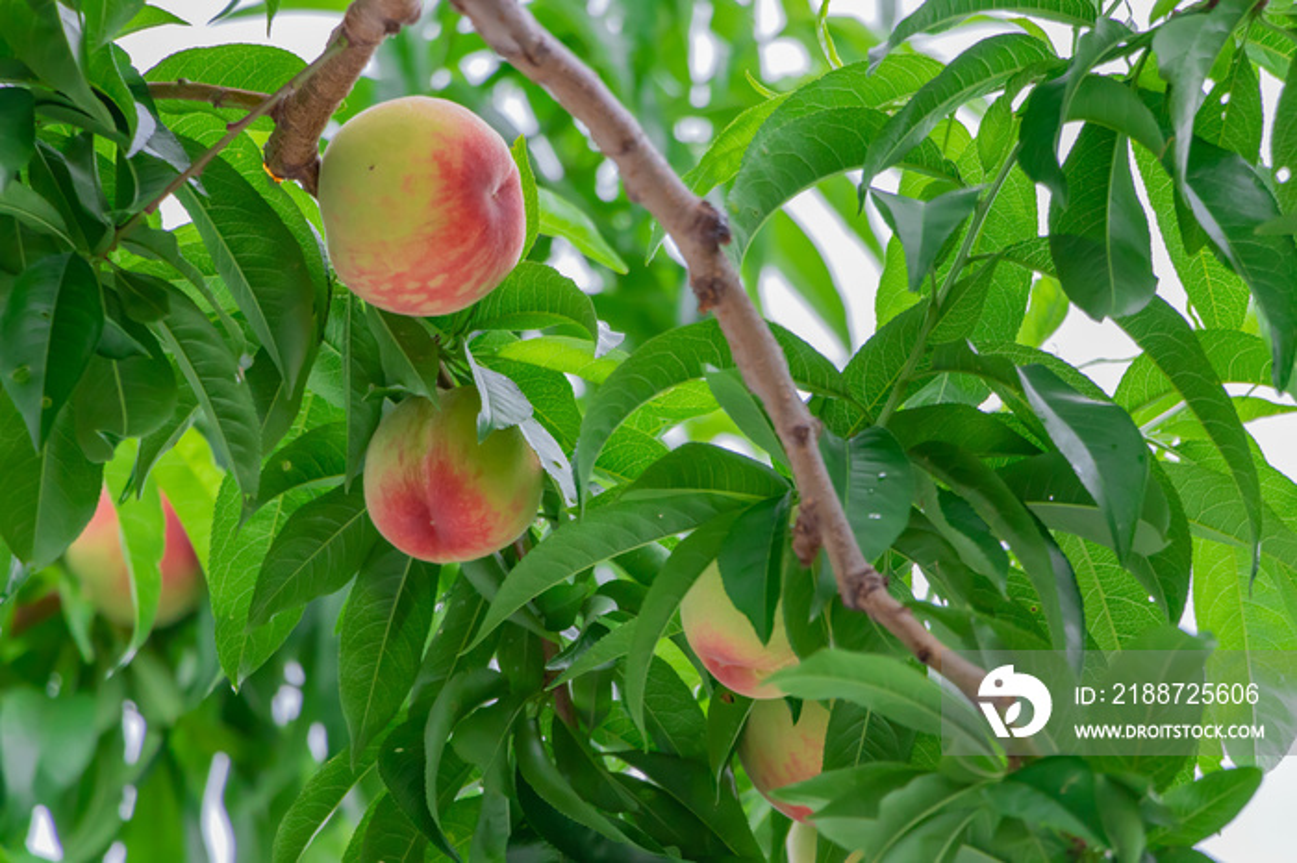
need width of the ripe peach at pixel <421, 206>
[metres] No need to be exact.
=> 0.07m
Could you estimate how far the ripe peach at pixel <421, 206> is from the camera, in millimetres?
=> 654mm
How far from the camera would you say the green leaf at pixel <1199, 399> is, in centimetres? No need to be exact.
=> 61cm
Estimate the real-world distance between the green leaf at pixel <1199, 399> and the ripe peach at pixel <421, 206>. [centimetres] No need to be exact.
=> 26cm
